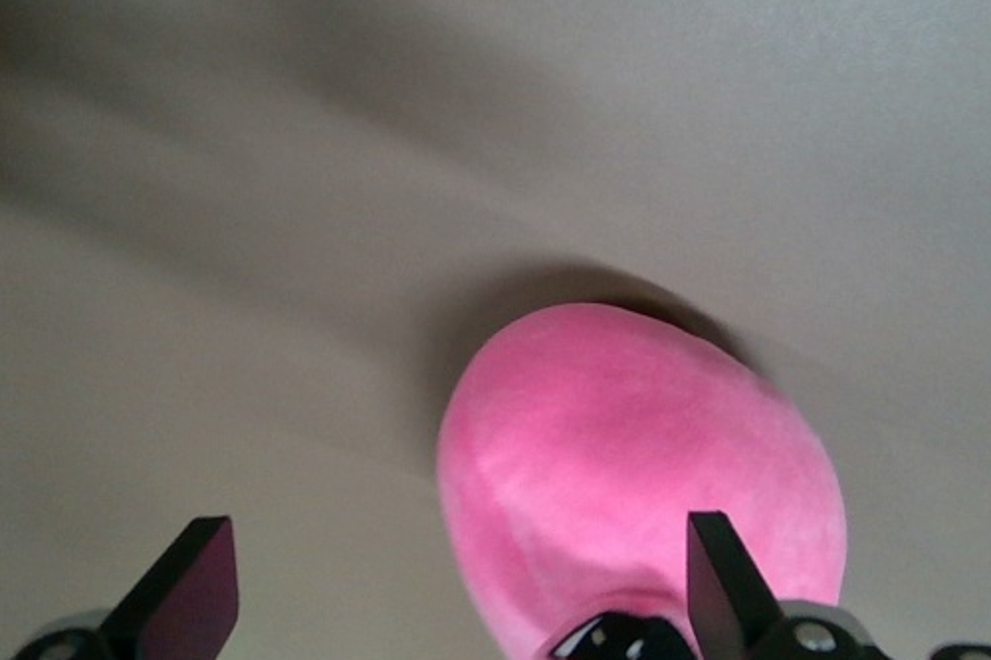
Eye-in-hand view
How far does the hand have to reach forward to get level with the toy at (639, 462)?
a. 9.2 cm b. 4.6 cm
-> a. 9.2 cm
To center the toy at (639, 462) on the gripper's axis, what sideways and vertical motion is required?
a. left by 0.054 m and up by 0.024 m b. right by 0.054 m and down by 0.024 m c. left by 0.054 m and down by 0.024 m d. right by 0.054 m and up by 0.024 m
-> b. right by 0.054 m and down by 0.024 m
